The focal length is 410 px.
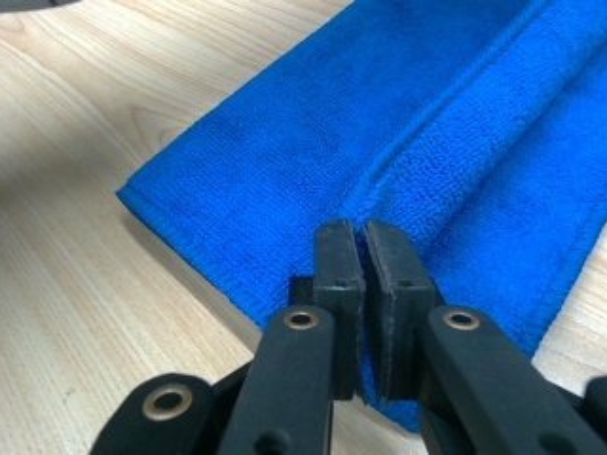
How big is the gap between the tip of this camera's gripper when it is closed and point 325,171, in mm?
58

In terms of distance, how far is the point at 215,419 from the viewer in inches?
2.27

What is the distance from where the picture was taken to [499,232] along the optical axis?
0.412 ft

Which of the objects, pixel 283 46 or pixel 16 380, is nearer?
pixel 16 380

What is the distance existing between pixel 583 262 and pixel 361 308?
8.7 cm

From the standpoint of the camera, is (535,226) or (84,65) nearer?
(535,226)

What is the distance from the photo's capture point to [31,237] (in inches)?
7.04

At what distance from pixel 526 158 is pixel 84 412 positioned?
174 millimetres

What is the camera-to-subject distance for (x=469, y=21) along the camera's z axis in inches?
7.73

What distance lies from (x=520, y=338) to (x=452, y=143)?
0.207 feet

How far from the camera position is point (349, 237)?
0.319 ft

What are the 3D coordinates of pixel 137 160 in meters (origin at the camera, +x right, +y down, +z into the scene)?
(-0.076, -0.031, 0.193)

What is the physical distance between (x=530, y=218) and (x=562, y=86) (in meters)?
0.069

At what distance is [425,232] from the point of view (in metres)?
0.119

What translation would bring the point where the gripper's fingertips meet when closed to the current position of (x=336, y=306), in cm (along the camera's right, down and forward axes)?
(-0.7, 0.6, -3.4)

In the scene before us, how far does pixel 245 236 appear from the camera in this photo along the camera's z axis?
14.2 centimetres

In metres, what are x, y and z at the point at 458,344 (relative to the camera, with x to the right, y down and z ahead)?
(0.024, 0.018, 0.063)

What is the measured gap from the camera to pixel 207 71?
0.220m

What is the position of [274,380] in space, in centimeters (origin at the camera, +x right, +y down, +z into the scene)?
(-0.4, 2.1, 5.8)

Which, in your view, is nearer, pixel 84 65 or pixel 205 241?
pixel 205 241

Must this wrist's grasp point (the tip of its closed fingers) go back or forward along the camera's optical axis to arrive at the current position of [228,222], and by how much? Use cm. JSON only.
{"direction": "forward", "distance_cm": 3.6}

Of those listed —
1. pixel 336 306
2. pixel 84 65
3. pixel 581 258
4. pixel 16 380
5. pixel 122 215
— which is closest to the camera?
pixel 336 306

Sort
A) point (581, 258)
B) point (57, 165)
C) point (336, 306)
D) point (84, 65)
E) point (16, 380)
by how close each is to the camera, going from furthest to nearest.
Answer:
point (84, 65)
point (57, 165)
point (16, 380)
point (581, 258)
point (336, 306)

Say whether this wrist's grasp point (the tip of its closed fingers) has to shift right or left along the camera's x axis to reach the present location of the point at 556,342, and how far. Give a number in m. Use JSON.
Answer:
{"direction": "right", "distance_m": 0.060}

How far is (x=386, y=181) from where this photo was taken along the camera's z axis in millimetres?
124

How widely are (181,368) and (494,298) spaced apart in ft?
0.324

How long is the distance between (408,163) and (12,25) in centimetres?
30.8
